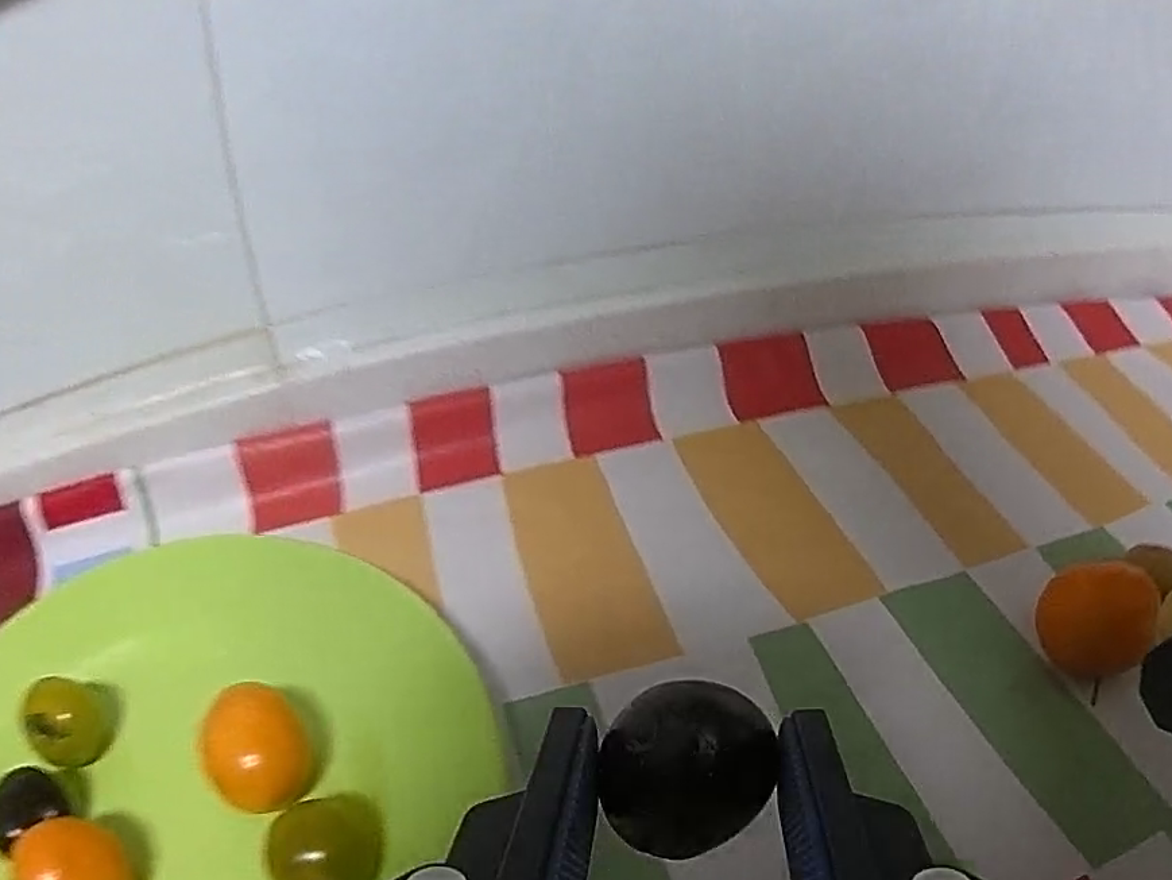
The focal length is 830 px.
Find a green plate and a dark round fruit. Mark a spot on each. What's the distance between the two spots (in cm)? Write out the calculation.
Green plate: pixel (374, 606), depth ≈ 24.1 cm
Dark round fruit: pixel (687, 784), depth ≈ 11.1 cm
Gap across the image ≈ 9.7 cm
Depth gap = 24.1 - 11.1 = 13.0 cm
Straight-line distance = √(gap across the image² + depth gap²) = √(9.7² + 13.0²) = 16.2 cm
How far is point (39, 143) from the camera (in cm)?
20.7
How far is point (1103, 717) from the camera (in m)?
0.231
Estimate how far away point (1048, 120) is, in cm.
37.0
